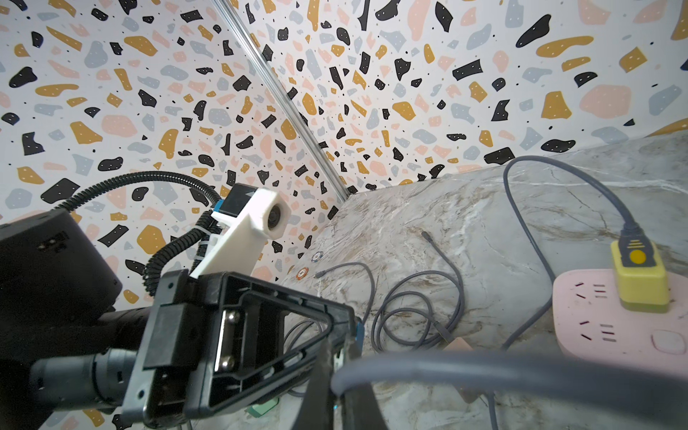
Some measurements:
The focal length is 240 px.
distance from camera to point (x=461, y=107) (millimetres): 537
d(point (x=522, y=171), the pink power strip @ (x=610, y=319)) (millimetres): 328
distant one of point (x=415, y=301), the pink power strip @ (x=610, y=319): point (x=415, y=301)
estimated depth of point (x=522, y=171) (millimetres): 475
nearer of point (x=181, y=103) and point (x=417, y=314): point (x=417, y=314)
